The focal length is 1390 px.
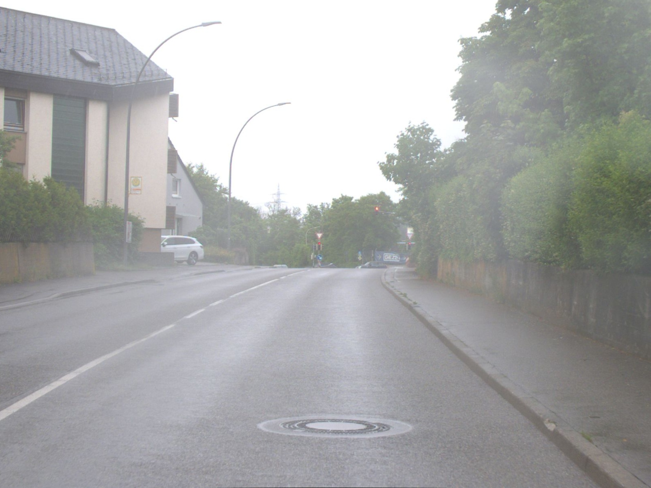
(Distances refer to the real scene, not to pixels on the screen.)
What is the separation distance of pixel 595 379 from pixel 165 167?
53.6m

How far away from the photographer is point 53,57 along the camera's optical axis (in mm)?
59623

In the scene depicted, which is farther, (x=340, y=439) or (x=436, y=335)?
(x=436, y=335)

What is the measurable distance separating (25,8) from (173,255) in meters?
13.1

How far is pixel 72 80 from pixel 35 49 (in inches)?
105

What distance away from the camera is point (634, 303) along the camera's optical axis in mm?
15802

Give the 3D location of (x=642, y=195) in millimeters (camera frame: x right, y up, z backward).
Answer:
(3336, 502, -14674)

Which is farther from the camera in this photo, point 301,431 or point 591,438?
point 301,431

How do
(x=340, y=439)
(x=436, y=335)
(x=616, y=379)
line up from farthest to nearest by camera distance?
(x=436, y=335), (x=616, y=379), (x=340, y=439)

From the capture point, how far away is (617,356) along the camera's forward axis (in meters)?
15.2

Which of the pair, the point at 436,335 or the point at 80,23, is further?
the point at 80,23

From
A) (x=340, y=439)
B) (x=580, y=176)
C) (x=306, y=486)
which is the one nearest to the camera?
(x=306, y=486)

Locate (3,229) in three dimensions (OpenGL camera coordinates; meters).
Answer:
(-7.78, 0.33, -33.63)

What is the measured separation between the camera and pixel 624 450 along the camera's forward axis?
29.9 feet

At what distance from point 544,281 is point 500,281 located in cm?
646

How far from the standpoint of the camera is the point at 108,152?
2379 inches

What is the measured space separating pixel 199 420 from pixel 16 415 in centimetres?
149

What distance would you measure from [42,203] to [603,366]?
2531 cm

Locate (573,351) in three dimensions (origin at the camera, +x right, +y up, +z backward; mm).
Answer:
(2814, -1206, -15800)

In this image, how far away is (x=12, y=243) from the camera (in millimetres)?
34473

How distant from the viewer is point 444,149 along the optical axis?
1822 inches

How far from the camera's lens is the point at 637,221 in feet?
49.2

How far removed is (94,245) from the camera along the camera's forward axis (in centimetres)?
4418
